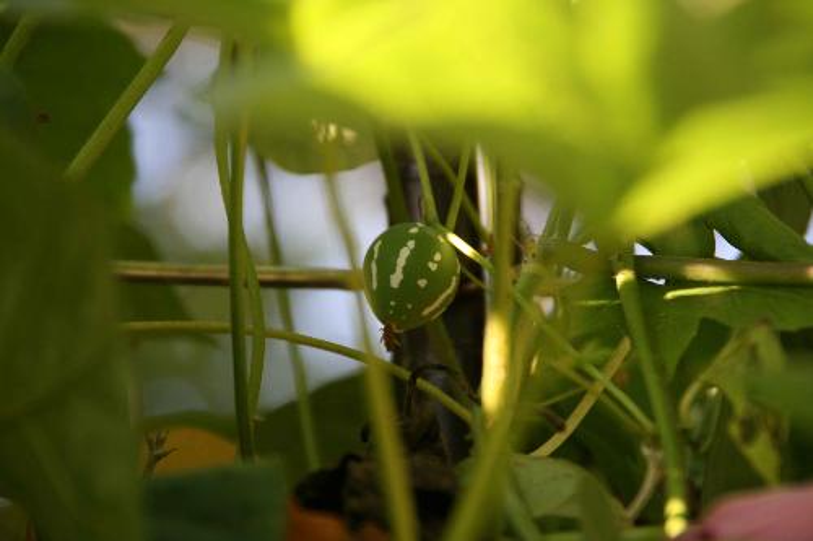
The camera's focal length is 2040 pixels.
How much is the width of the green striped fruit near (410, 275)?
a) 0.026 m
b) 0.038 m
a) 0.026 m
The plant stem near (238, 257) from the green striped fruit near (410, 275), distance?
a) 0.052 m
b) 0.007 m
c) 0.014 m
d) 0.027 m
a) 0.052 m
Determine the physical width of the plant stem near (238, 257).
0.003 m.
